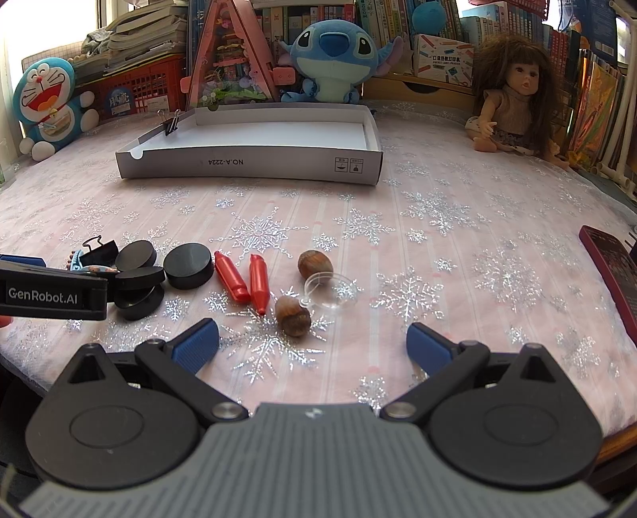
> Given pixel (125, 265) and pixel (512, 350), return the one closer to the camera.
pixel (512, 350)
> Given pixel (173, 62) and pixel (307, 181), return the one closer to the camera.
pixel (307, 181)
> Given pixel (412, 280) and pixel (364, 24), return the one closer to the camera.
pixel (412, 280)
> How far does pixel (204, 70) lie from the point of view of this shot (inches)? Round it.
17 in
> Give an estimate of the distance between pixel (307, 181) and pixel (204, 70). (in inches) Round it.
14 in
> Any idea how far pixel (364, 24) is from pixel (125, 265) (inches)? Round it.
24 in
